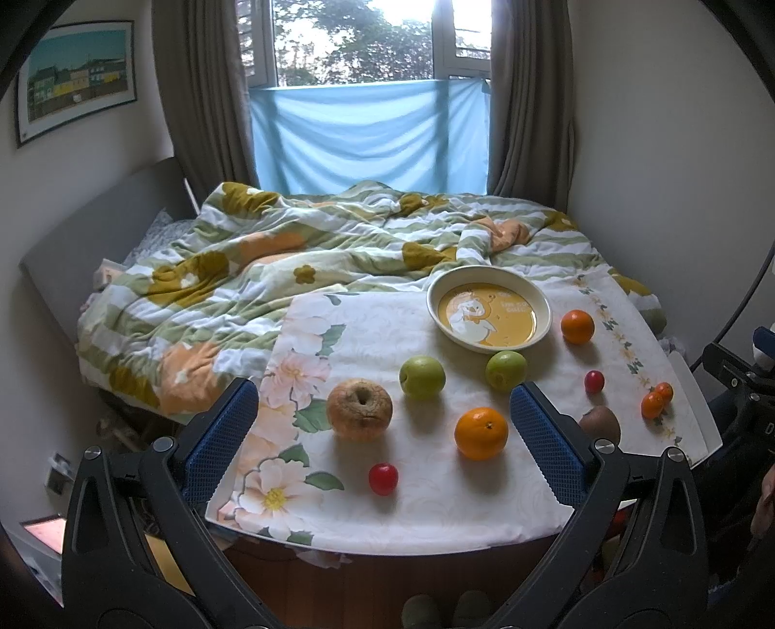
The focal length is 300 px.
Prompt: The small red tomato located at 383,477 and the green apple located at 421,376: which one is nearer to the camera?
Response: The small red tomato.

Prompt: Grasp planning: width of the green apple located at 421,376?
Response: Roughly 0.05 meters.

